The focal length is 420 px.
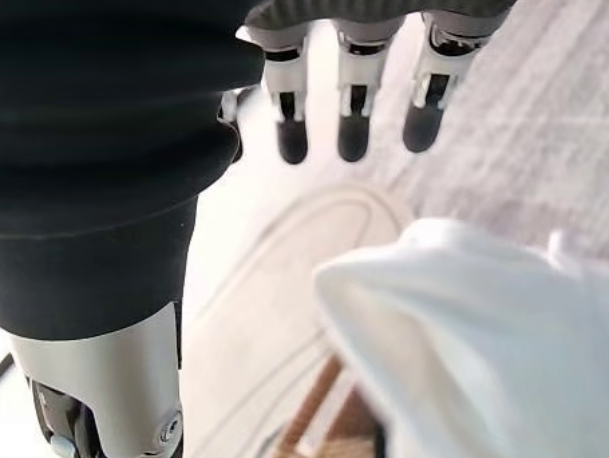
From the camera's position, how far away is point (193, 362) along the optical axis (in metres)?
0.929

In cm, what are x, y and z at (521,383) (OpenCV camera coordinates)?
(8.0, 5.7, 15.3)

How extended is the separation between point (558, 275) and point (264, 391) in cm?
67.2

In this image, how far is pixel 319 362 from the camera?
2.334ft

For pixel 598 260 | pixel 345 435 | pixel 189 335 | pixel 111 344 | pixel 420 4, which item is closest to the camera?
pixel 111 344

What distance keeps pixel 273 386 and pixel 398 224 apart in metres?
0.380

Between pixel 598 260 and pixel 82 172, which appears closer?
pixel 82 172

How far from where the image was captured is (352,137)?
0.170m

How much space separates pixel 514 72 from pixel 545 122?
0.592 feet

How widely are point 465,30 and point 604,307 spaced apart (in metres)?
0.112

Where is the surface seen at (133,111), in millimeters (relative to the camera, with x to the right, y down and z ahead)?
(-17, -12, 44)

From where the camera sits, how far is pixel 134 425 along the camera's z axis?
7.3 cm

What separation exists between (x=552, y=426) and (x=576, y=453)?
13 millimetres

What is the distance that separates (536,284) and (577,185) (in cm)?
58.4

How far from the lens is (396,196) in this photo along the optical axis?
2.817 ft

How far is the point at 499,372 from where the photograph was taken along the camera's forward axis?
0.153m

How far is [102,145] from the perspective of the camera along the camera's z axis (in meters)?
0.043

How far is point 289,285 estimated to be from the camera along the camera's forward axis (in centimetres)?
88.6

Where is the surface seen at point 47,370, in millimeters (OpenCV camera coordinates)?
(-41, 22, 64)

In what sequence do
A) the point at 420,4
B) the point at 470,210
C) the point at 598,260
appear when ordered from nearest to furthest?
the point at 420,4 → the point at 598,260 → the point at 470,210

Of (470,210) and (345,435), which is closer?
(345,435)

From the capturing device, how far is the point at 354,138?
171 mm

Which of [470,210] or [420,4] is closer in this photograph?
[420,4]
